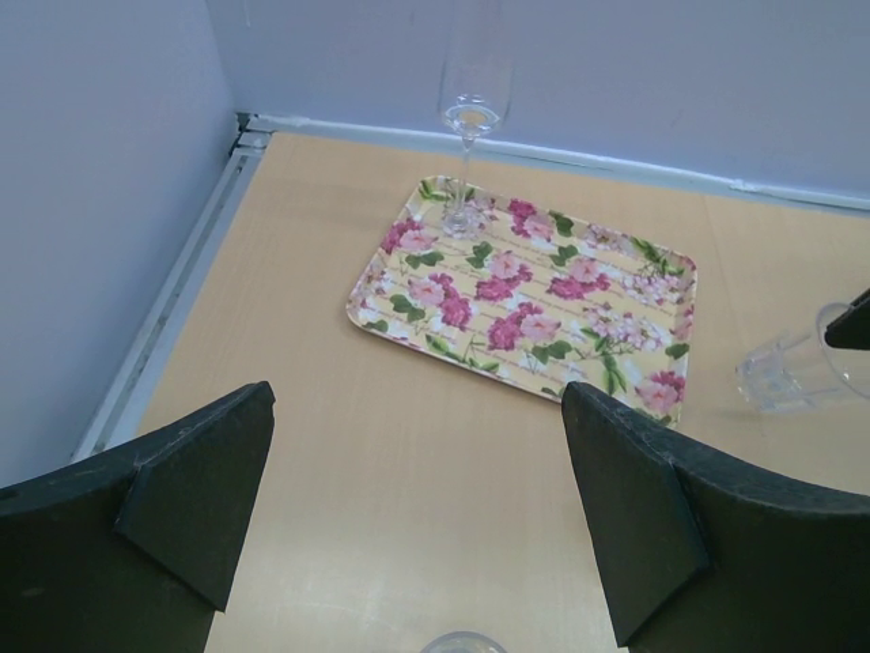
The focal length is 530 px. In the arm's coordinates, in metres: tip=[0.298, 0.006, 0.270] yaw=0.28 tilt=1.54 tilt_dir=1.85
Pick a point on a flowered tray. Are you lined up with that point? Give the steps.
Flowered tray: pixel (548, 302)
Going straight down, the gripper lands at: (399, 590)
Gap right in the picture ≈ 0.128 m
Gap up in the picture ≈ 0.246 m
Picture right, in the arm's axes = (cos(yaw), sin(yaw)) = (cos(0.28), sin(0.28)) = (0.961, 0.276)
Picture up, in the arm's axes = (-sin(yaw), cos(yaw)) = (-0.276, 0.961)
Move = gap right × picture right + gap up × picture up = 0.128 × (0.961, 0.276) + 0.246 × (-0.276, 0.961) = (0.055, 0.272) m
New position = tip + move = (0.298, 0.006) + (0.055, 0.272) = (0.353, 0.278) m
Distance to move = √(0.055² + 0.272²) = 0.278 m
Lined up (within 0.02 m)? 0.278 ≥ 0.02, so no
